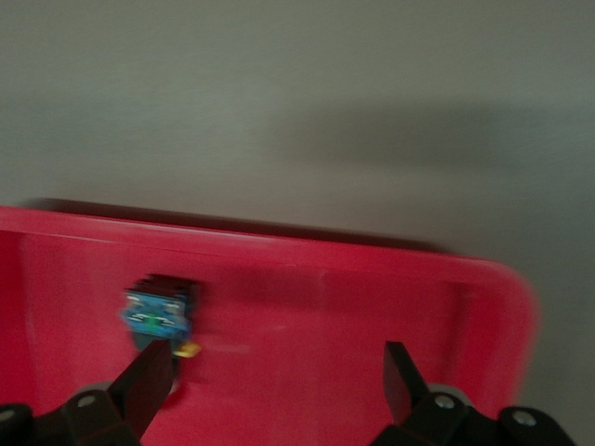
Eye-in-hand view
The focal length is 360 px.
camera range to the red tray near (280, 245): 188 mm
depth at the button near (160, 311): 202 mm
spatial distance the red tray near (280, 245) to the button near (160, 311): 79 mm
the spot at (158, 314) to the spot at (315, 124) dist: 138 mm
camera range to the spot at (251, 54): 191 mm
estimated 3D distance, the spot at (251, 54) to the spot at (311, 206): 89 mm
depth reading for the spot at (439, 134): 195 mm
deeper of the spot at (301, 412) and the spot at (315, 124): the spot at (301, 412)
